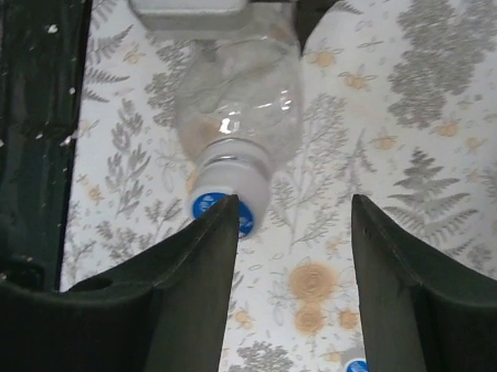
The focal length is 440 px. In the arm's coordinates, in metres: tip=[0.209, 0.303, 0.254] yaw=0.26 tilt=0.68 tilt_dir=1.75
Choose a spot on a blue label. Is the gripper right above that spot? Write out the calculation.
Blue label: at (247, 221)
Where the gripper would land: (288, 167)
Offset right in the picture ~ -0.017 m
Offset up in the picture ~ -0.010 m
Picture right, in the arm's axes = (cos(yaw), sin(yaw)) = (cos(0.26), sin(0.26)) = (0.966, 0.257)
Picture up, in the arm's axes = (-sin(yaw), cos(yaw)) = (-0.257, 0.966)
Move = offset right * picture right + offset up * picture up = -0.017 * (0.966, 0.257) + (-0.010) * (-0.257, 0.966) = (-0.014, -0.014) m
Goal = tip + move = (0.209, 0.303) + (-0.014, -0.014) = (0.195, 0.289) m
Length of the move = sqrt((-0.014)**2 + (-0.014)**2) = 0.01980 m
Lined up (within 0.02 m)? 0.01980 < 0.02, so yes
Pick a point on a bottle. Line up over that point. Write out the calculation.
Bottle: at (240, 92)
Where the gripper would land: (288, 167)
Offset right in the picture ~ -0.022 m
Offset up in the picture ~ 0.036 m
Picture right, in the arm's axes = (cos(yaw), sin(yaw)) = (cos(0.26), sin(0.26)) = (0.966, 0.257)
Picture up, in the arm's axes = (-sin(yaw), cos(yaw)) = (-0.257, 0.966)
Move = offset right * picture right + offset up * picture up = -0.022 * (0.966, 0.257) + 0.036 * (-0.257, 0.966) = (-0.031, 0.029) m
Goal = tip + move = (0.209, 0.303) + (-0.031, 0.029) = (0.178, 0.332) m
Length of the move = sqrt((-0.031)**2 + 0.029**2) = 0.042 m
Already lined up (within 0.02 m)? 0.042 >= 0.02, so no
